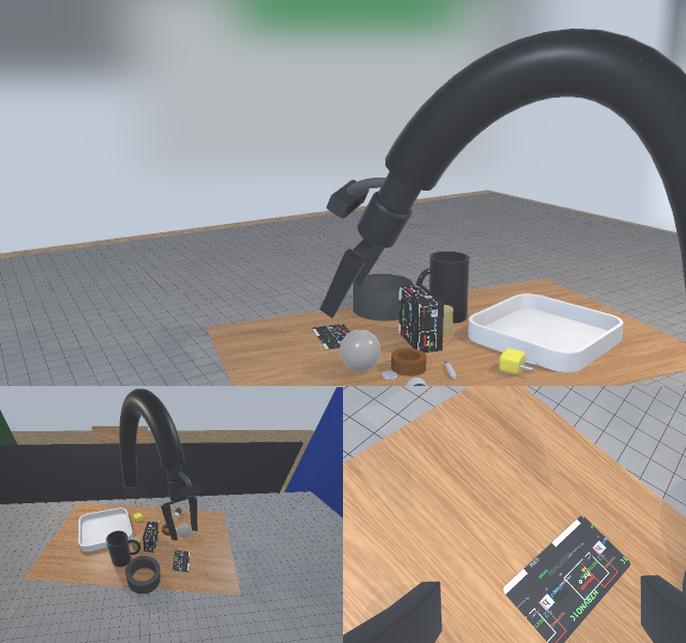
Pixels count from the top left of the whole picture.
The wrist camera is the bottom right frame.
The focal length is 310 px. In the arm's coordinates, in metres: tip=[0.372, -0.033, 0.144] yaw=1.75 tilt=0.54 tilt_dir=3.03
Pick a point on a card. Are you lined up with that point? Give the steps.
Card: at (567, 580)
Where the gripper would land: (521, 619)
Offset right in the picture ≈ 0.033 m
Offset up in the picture ≈ 0.026 m
Picture right, in the arm's axes = (cos(yaw), sin(yaw)) = (cos(1.75), sin(1.75)) = (-0.178, 0.984)
Picture up, in the arm's axes = (-sin(yaw), cos(yaw)) = (-0.984, -0.178)
Move = offset right × picture right + offset up × picture up = 0.033 × (-0.178, 0.984) + 0.026 × (-0.984, -0.178) = (-0.031, 0.028) m
Target = tip + move = (0.372, -0.033) + (-0.031, 0.028) = (0.341, -0.005) m
Length of the move = √((-0.031)² + 0.028²) = 0.042 m
Lined up (within 0.02 m)? 0.042 ≥ 0.02, so no
